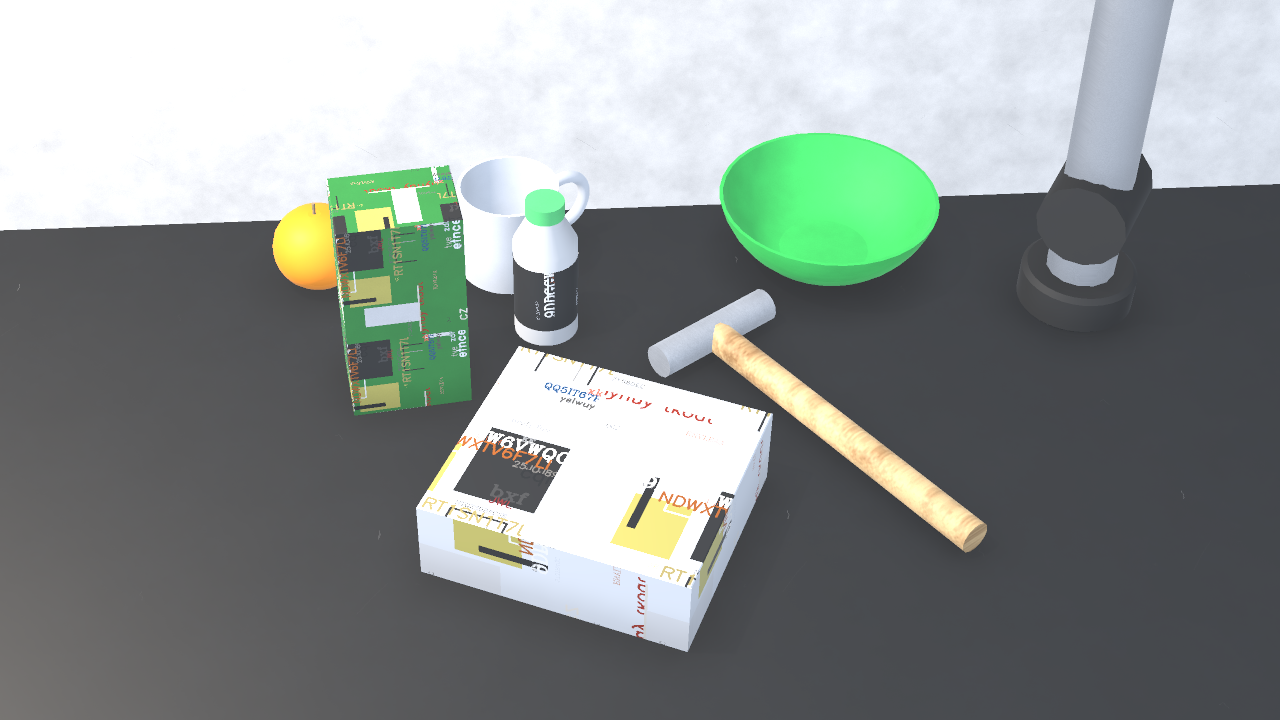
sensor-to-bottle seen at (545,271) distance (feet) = 4.8
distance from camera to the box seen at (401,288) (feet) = 4.5
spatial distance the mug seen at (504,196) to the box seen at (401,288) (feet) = 0.8
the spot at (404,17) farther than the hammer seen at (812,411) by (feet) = 1.5
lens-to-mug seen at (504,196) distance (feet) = 5.2
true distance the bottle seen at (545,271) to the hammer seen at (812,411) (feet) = 0.7
